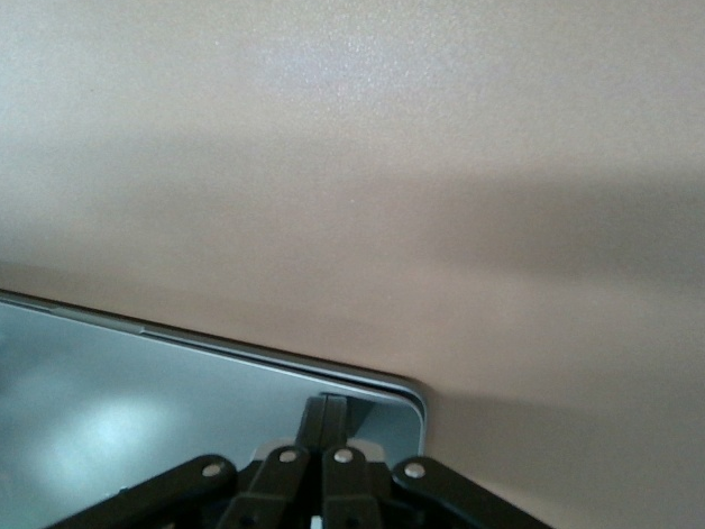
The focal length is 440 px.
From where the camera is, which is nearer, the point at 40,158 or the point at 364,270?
the point at 364,270

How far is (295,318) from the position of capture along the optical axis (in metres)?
0.171

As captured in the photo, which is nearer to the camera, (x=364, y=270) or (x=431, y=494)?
(x=431, y=494)

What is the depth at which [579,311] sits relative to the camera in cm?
13.7

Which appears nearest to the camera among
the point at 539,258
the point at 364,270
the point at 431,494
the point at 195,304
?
the point at 431,494

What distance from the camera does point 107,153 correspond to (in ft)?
0.588

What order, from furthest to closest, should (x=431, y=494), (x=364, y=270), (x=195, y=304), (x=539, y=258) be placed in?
1. (x=195, y=304)
2. (x=364, y=270)
3. (x=539, y=258)
4. (x=431, y=494)

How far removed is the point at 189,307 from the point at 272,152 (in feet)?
0.257

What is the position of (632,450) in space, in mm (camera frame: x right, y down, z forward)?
(94, 63, 143)

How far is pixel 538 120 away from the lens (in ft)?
0.413

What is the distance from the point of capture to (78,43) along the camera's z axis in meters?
0.169

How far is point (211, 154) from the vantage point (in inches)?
6.44

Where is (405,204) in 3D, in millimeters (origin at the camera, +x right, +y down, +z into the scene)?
(18, -20, 145)

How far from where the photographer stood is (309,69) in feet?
0.470

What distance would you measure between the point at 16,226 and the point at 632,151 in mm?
256

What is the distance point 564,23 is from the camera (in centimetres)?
11.7

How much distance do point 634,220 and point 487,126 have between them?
0.051m

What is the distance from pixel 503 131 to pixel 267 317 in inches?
4.33

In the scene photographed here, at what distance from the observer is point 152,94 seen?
165mm

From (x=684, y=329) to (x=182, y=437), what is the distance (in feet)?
0.657

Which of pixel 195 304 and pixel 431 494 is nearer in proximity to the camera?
pixel 431 494

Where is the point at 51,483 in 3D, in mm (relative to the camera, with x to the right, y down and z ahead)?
(-169, 123, 243)
